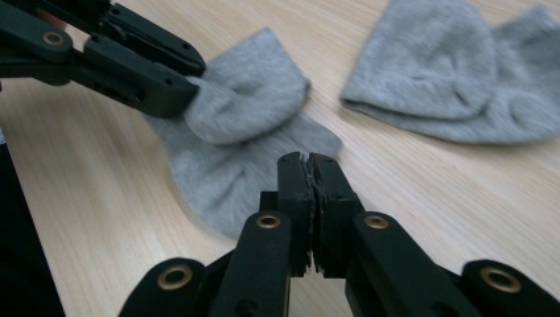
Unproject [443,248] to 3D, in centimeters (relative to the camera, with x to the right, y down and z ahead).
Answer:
(6.4, 3.6, 11.1)

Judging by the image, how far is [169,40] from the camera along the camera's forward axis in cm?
13.0

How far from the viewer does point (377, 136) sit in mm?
140

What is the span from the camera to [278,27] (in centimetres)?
19.0

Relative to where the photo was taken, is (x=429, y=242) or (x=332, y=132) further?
(x=332, y=132)

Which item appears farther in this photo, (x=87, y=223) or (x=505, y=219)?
(x=87, y=223)

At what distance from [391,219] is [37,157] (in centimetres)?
18.4

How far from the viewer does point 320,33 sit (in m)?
0.18

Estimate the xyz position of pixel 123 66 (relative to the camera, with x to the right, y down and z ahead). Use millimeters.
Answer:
(-55, -32, 100)

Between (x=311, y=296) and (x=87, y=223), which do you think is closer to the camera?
(x=311, y=296)

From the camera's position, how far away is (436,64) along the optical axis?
0.14 metres

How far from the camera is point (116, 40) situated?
4.70 inches

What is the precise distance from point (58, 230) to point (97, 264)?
1.16 inches

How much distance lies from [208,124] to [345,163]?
2.53 inches

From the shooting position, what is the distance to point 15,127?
0.560 ft

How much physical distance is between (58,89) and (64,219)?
0.317ft

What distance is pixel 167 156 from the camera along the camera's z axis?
0.15 m

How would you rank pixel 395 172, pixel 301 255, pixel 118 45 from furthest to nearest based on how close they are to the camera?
pixel 395 172 > pixel 118 45 > pixel 301 255

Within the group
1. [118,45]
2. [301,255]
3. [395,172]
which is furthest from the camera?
[395,172]

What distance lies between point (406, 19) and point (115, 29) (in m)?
0.14

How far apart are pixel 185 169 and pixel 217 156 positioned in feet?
0.05

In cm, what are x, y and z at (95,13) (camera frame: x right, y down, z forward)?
(-7.5, -5.9, 11.7)

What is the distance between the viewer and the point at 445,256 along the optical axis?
11.0cm
